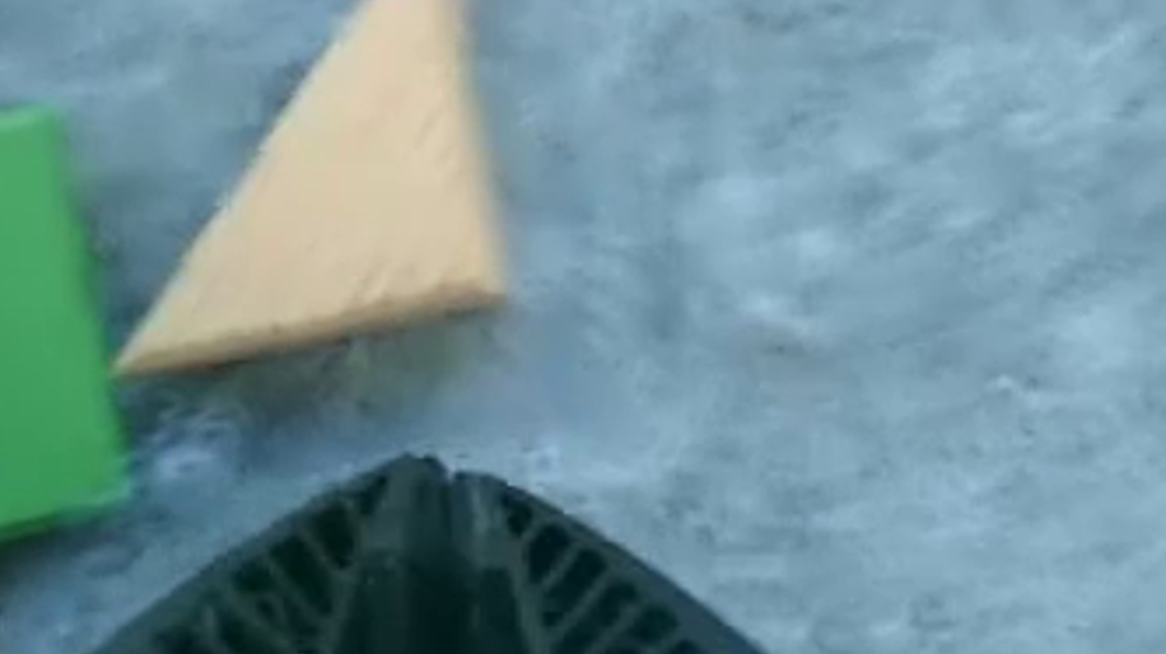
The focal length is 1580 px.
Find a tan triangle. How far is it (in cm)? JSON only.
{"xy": [330, 190], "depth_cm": 13.5}
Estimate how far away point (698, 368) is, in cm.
13.7
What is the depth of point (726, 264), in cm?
13.8
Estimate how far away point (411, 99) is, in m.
0.14
